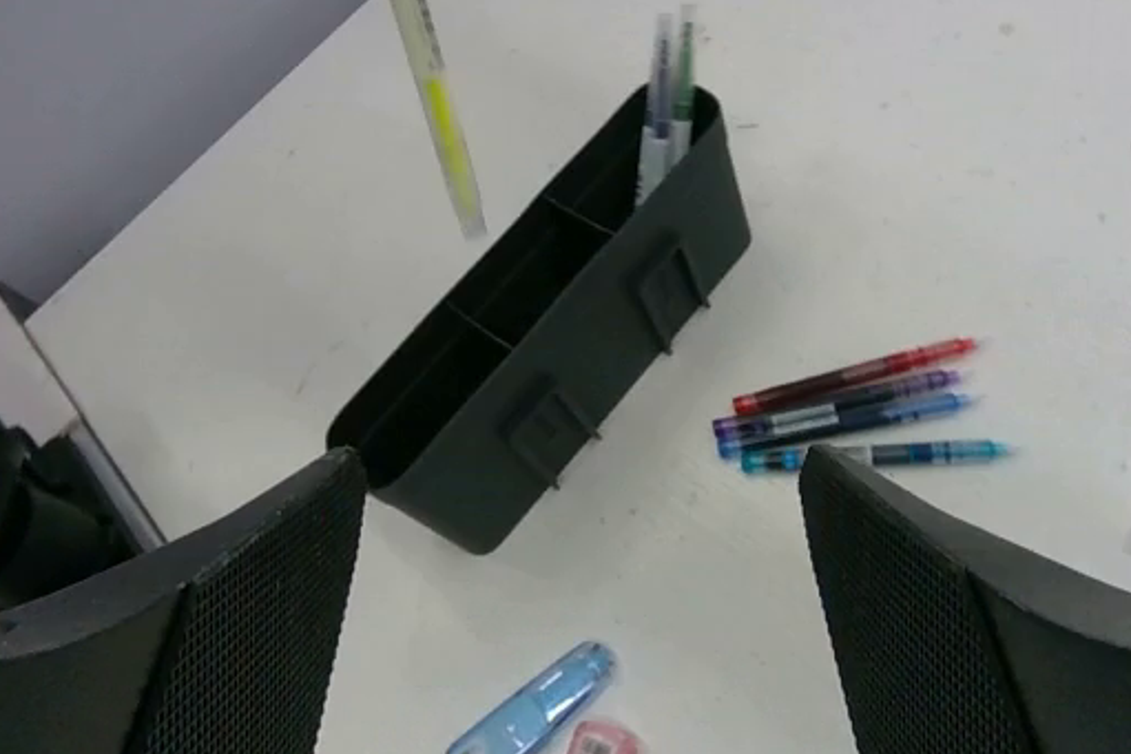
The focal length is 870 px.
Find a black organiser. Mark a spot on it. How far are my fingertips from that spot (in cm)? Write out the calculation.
Where the fingertips would meet: at (582, 450), depth ≈ 14.9 cm
Black organiser: at (472, 419), depth ≈ 37.0 cm
Forward = object depth - fingertip depth = 37.0 - 14.9 = 22.1 cm
Right of the fingertips ≈ -4.9 cm
Down from the fingertips ≈ 1.3 cm
Total distance = sqrt(forward^2 + right^2 + down^2) = sqrt(22.1^2 + (-4.9)^2 + 1.3^2) = 22.7 cm
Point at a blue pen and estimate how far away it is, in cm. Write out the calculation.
Position in the image: (507, 739)
Opposite edges: (513, 697), (550, 738)
Size in pixels = sqrt((550 - 513)^2 + (738 - 697)^2) = 55 px
Actual size ≈ 2.4 cm
Depth = focal length * actual size / size in pixels = 870 * 2.4 / 55 = 38.0 cm
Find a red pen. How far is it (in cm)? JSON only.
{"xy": [806, 388], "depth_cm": 41.9}
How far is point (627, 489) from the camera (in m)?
0.430
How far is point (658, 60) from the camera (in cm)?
40.7
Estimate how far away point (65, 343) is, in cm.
62.7
